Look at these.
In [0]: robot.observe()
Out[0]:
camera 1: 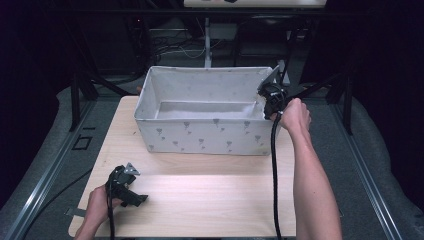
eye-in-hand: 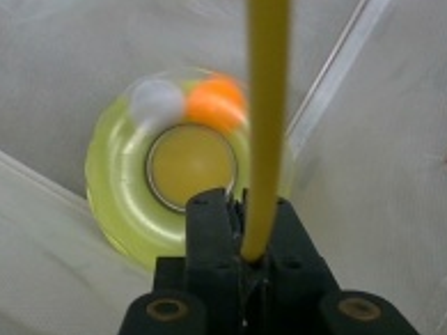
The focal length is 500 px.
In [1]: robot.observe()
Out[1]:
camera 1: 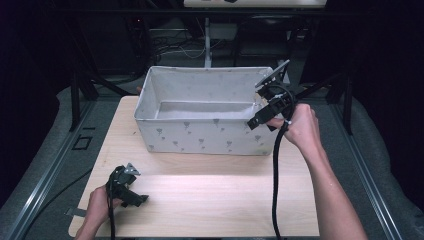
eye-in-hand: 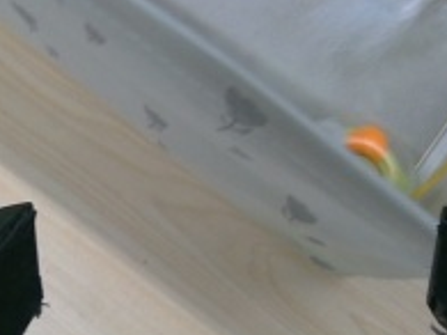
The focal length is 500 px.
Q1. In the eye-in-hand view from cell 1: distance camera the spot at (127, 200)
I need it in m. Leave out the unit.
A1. 0.354

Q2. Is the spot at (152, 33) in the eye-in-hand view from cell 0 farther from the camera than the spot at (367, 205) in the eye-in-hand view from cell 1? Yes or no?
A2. Yes

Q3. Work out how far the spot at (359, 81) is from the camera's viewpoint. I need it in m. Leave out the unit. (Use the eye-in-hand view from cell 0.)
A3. 0.243

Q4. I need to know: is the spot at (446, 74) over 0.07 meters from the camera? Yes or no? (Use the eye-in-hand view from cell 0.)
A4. Yes

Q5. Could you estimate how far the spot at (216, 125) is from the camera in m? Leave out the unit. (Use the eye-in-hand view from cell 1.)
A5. 0.218

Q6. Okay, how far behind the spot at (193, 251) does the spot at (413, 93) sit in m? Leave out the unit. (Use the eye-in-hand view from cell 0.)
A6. 0.090

